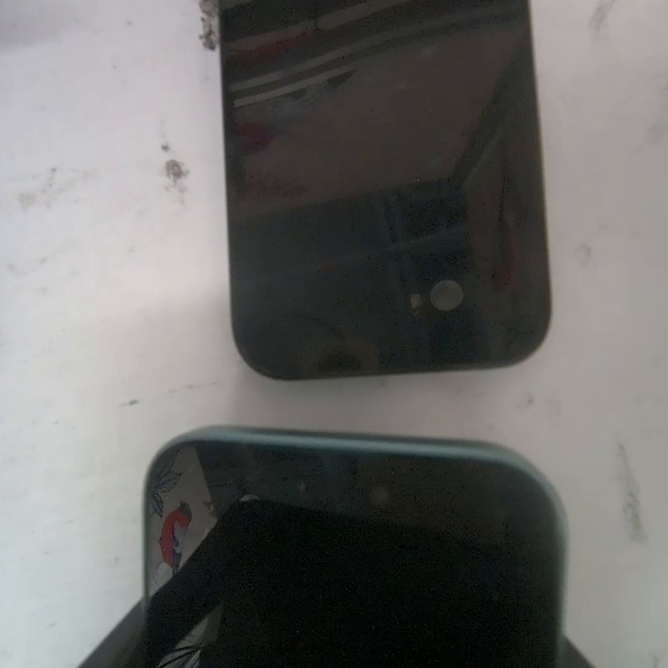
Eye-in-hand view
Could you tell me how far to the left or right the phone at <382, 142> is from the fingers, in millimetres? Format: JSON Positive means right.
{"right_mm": 10}

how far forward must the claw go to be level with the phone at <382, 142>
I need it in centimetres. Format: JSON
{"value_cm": 4.6}

